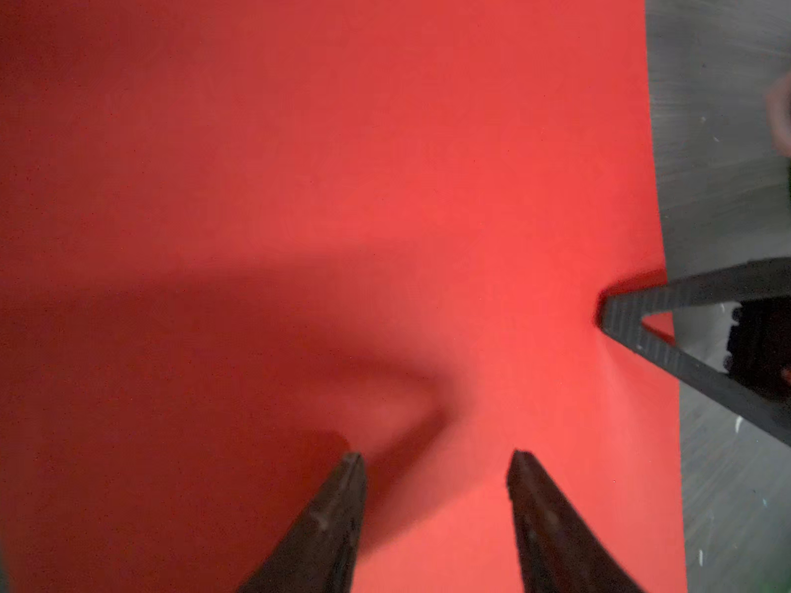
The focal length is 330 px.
- move needed by the fingertips to reach the red sheet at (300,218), gripper frame
- left: 3.4 cm, up: 6.3 cm and forward: 2.4 cm
